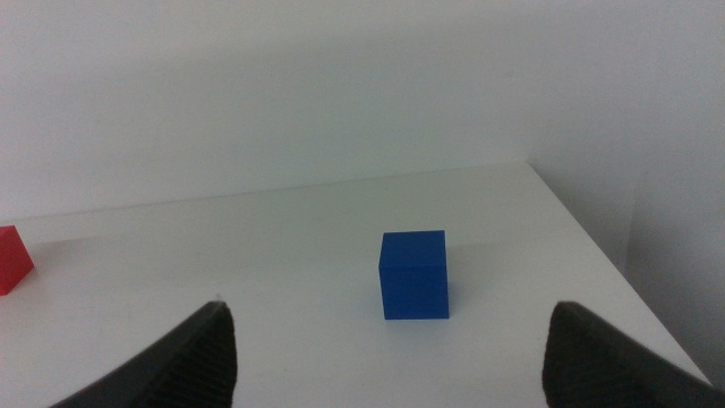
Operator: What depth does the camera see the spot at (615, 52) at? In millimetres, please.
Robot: 580 millimetres.
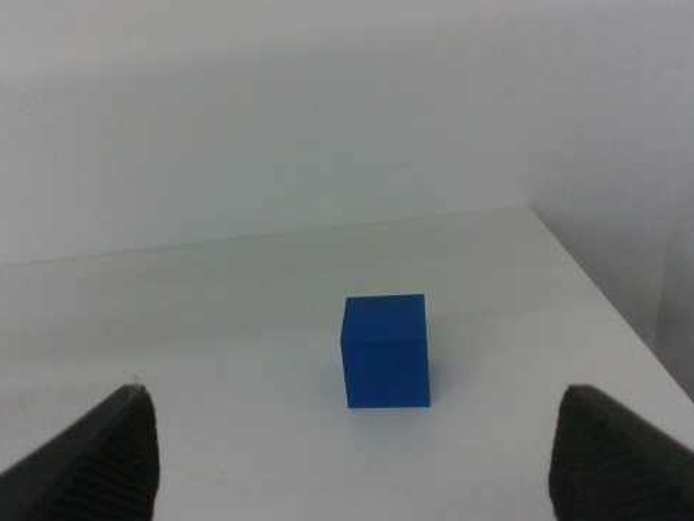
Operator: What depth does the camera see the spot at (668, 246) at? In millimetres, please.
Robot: 673 millimetres.
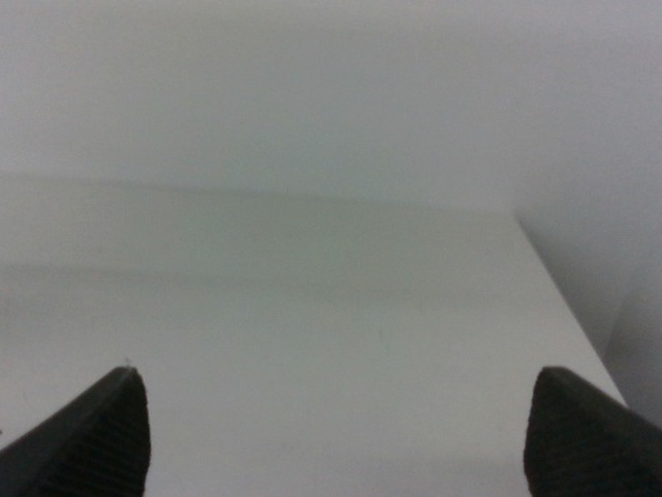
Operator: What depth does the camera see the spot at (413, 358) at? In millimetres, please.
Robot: 422 millimetres.
